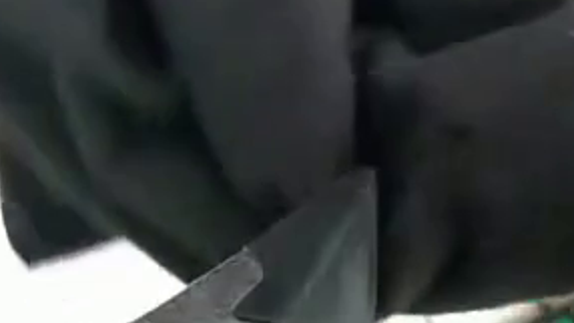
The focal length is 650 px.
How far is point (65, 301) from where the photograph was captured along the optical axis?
0.23 metres

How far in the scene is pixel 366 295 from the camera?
92 millimetres

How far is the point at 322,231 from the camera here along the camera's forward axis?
8.3cm

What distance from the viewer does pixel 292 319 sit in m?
0.06

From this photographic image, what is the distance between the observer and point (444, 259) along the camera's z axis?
98 mm
